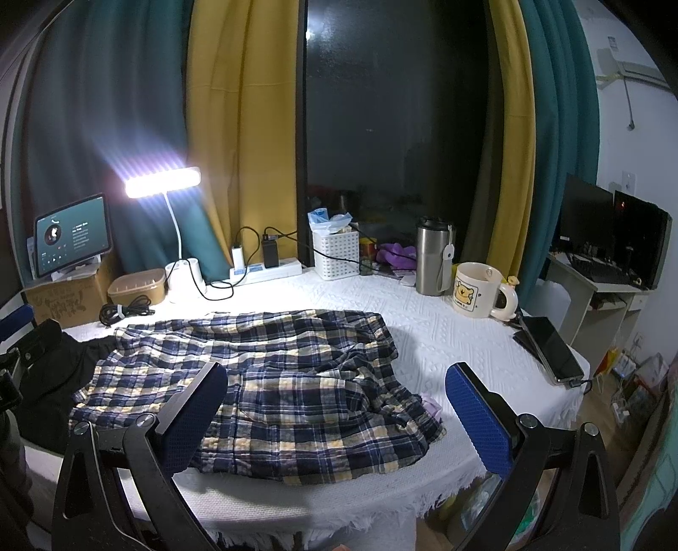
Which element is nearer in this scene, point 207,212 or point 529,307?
point 207,212

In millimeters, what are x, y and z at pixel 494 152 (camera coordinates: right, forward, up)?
(499, 632, 435)

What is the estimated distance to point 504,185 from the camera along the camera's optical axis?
625 millimetres

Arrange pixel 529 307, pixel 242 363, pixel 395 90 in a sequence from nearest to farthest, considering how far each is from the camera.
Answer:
pixel 242 363
pixel 395 90
pixel 529 307

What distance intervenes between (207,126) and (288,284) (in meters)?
0.42

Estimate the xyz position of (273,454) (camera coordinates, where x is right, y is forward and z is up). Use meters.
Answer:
(-0.063, 0.216, -0.163)

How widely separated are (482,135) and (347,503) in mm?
1010

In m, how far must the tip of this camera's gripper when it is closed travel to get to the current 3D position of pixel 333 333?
0.29

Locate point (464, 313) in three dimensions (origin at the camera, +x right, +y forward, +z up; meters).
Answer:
(0.251, 0.473, -0.047)

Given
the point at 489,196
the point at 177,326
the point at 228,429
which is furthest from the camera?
the point at 489,196

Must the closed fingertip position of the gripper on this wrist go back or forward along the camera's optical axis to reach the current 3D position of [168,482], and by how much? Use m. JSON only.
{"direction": "back", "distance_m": 0.088}

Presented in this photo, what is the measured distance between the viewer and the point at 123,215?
481 mm

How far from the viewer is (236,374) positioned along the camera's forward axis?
0.30m

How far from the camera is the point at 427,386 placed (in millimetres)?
326

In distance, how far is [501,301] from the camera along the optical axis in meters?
0.45

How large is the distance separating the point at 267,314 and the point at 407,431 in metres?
0.29

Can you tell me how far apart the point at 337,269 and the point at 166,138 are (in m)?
0.51

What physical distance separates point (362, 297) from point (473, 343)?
0.831 ft

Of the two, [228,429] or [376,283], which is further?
[376,283]

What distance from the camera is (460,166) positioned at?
0.73 meters

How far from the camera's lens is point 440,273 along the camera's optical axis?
505mm

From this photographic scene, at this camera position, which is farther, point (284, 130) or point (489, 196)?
point (489, 196)

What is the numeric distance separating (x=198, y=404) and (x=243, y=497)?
0.20 metres

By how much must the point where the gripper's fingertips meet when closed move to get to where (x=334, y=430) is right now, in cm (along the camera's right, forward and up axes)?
(-0.4, 12.2, -11.4)

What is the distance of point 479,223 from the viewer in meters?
0.76

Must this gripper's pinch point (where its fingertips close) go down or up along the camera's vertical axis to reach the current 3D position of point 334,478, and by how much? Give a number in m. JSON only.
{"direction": "down", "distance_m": 0.142}

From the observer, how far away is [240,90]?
0.44 meters
